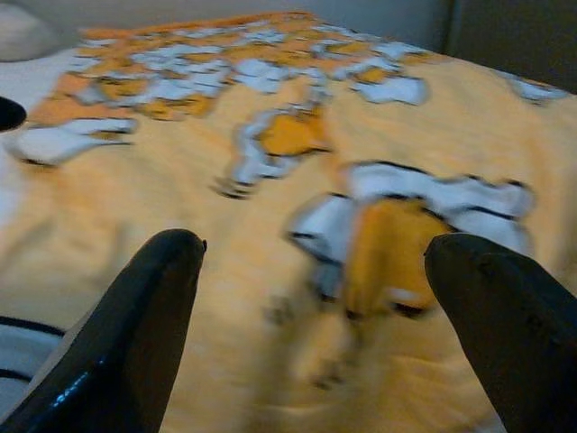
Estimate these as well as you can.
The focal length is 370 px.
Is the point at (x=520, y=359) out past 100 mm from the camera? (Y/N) N.
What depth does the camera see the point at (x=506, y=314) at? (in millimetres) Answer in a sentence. The camera sees the point at (x=506, y=314) at a depth of 71 mm.
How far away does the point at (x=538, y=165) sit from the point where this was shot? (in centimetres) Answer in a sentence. The point at (x=538, y=165) is at a depth of 39.8 cm.
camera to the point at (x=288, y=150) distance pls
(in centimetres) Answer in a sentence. The point at (x=288, y=150) lies at roughly 41.9 cm from the camera.
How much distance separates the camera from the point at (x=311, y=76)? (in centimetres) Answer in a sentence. The camera sees the point at (x=311, y=76) at a depth of 67.1 cm.
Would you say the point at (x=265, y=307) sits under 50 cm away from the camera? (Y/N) Y.
